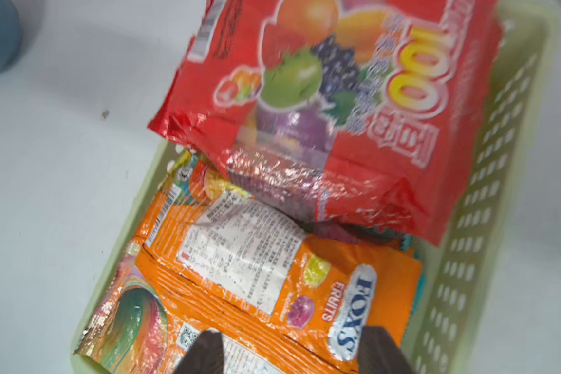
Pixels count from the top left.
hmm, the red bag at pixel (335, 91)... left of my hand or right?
right

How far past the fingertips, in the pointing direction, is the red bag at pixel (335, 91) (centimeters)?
10.3 centimeters

